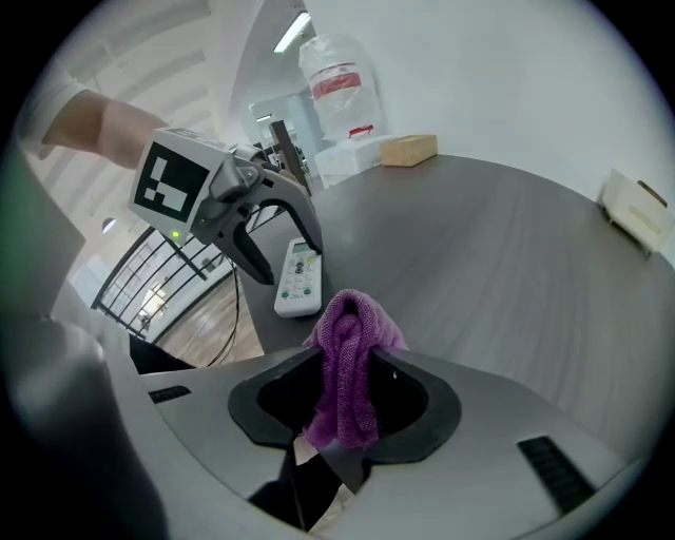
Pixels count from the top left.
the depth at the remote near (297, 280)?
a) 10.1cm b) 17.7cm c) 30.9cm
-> b
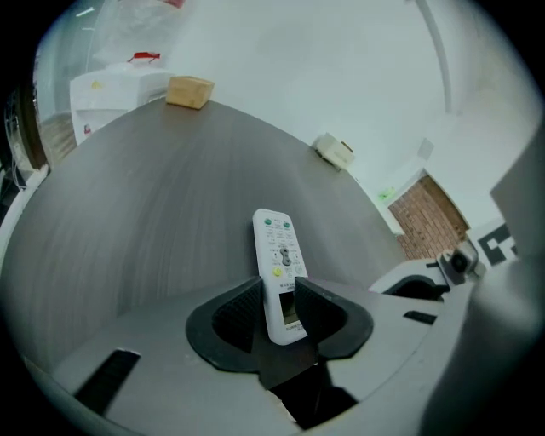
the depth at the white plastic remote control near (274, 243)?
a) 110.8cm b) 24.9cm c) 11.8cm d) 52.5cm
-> c
